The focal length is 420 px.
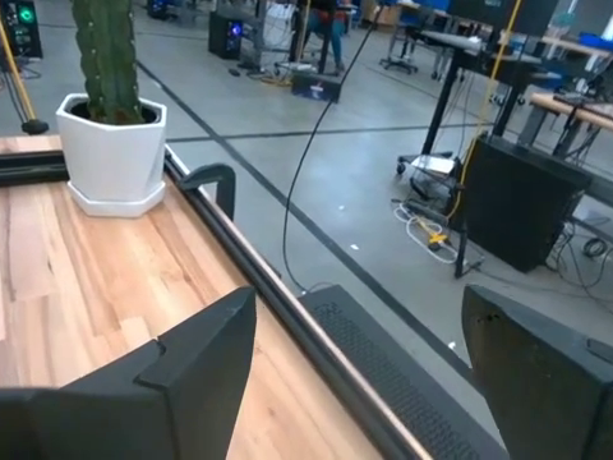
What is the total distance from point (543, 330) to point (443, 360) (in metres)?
1.691

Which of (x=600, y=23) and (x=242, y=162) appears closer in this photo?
(x=242, y=162)

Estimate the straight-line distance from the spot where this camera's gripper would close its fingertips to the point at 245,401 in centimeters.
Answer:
32.2

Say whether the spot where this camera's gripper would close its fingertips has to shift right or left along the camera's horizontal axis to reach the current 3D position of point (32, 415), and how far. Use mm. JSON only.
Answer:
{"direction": "left", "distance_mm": 38}

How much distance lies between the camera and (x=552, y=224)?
2012mm

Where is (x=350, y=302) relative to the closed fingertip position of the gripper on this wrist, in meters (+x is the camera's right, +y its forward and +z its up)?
(0.069, 0.671, -0.118)

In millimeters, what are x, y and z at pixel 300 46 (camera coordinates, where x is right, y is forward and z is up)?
(-62, 4795, 2128)

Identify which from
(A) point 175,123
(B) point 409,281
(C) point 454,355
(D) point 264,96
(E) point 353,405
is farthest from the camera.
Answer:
(D) point 264,96

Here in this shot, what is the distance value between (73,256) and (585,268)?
2642 mm

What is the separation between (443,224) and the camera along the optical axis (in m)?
2.490

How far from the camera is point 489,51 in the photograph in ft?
7.374

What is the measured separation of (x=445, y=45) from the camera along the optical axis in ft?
8.440

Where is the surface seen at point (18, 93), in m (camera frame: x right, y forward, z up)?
(-0.793, 1.160, 0.375)

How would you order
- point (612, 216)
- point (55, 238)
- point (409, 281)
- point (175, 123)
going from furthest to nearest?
point (175, 123), point (612, 216), point (409, 281), point (55, 238)

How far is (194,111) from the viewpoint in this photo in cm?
353.7

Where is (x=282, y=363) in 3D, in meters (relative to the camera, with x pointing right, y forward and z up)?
(-0.024, 0.433, -0.140)

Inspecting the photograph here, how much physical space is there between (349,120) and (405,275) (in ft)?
7.680

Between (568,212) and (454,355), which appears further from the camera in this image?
(568,212)

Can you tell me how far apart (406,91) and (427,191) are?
3.033 meters

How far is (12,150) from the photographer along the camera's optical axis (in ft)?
2.296

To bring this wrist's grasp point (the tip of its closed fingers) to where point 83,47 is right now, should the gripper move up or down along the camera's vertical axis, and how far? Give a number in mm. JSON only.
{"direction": "up", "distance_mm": 242}

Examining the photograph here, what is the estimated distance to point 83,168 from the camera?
1.819ft

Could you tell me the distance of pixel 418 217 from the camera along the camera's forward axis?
2549mm

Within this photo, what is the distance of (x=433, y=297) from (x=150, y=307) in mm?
1676

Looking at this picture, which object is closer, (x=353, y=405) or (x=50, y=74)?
(x=353, y=405)

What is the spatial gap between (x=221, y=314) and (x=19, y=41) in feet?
15.395

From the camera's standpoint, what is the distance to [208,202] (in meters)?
0.647
